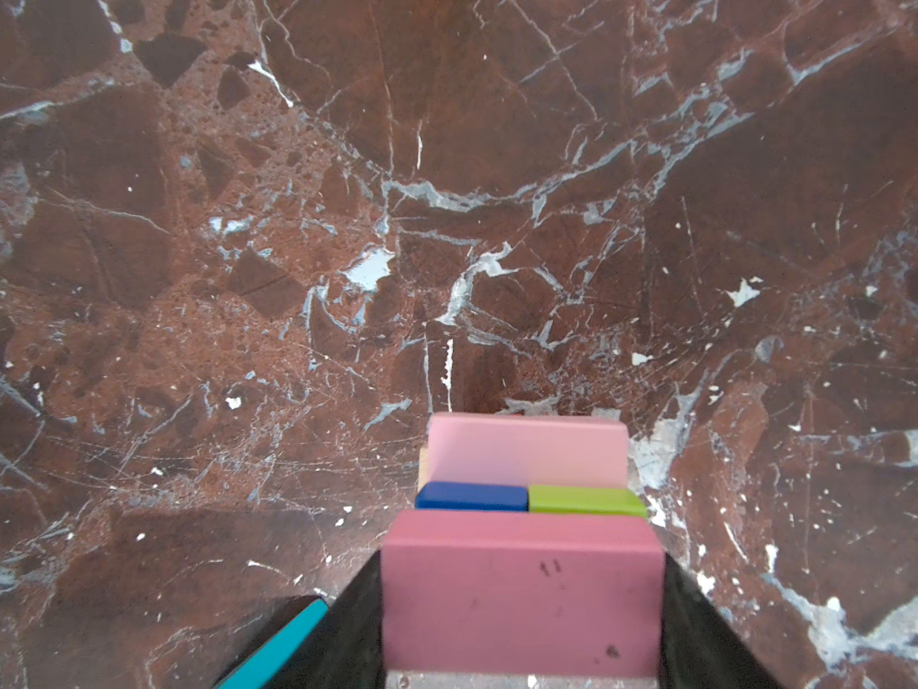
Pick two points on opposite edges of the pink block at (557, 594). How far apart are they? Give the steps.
Real span ≈ 6.0 cm
Edge pixels: (382, 589), (661, 597)
Span in the image = sqrt((661 - 382)^2 + (597 - 589)^2) = 279 px
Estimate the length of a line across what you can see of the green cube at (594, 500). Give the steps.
Real span ≈ 3.1 cm
Edge pixels: (529, 498), (643, 503)
Span in the image = sqrt((643 - 529)^2 + (503 - 498)^2) = 114 px
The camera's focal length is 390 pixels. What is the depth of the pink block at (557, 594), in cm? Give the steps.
Distance from the camera = focal length * real span / span in the image = 390 * 6.0 / 279 = 8.4 cm
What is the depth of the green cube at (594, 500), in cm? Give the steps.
Distance from the camera = focal length * real span / span in the image = 390 * 3.1 / 114 = 10.6 cm
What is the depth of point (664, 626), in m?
0.083
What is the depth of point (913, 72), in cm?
16.5
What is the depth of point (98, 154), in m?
0.173
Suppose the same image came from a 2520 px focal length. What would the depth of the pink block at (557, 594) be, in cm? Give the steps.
Distance from the camera = focal length * real span / span in the image = 2520 * 6.0 / 279 = 54.2 cm
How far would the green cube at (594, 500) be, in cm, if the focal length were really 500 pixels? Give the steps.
Distance from the camera = focal length * real span / span in the image = 500 * 3.1 / 114 = 13.6 cm
